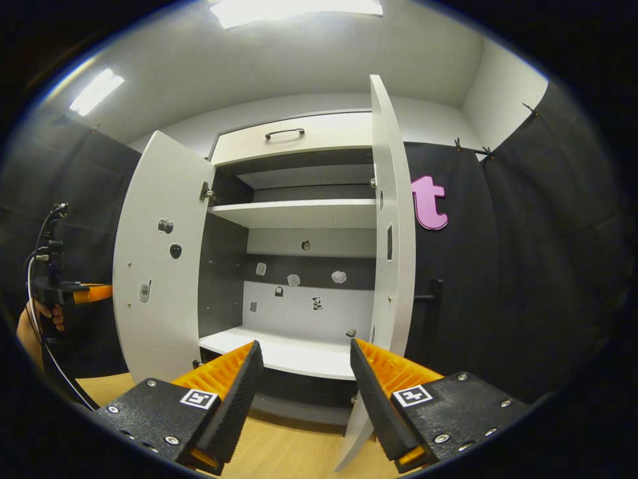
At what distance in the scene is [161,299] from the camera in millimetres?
385

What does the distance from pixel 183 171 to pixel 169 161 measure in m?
0.060

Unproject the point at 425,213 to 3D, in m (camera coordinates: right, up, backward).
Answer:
(0.490, 0.135, -0.891)

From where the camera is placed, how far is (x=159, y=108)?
156.1 centimetres

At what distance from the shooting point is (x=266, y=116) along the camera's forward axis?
1821 millimetres

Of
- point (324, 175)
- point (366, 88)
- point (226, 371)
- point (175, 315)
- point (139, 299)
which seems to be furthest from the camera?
point (366, 88)

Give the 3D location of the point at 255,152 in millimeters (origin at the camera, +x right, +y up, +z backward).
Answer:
(-178, 286, -548)

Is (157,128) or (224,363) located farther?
(157,128)

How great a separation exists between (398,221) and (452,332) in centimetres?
89.8

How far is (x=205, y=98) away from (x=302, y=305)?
2639 millimetres

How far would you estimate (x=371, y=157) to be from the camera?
531 mm

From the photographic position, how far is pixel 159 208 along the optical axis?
390mm

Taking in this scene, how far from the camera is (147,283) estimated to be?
0.354 m

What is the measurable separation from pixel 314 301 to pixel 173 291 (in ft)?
1.590

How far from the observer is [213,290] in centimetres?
60.3

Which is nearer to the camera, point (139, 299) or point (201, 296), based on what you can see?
point (139, 299)

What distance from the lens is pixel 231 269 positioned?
71.2 centimetres

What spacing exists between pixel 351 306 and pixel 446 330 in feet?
1.596

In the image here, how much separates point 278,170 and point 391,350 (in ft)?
2.175

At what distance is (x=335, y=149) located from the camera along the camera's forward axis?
19.82 inches

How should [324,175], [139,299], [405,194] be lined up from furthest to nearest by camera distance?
[324,175] → [139,299] → [405,194]

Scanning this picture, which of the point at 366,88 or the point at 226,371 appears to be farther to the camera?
the point at 366,88

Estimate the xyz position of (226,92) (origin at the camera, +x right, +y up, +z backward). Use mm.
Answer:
(-987, 1879, -1669)
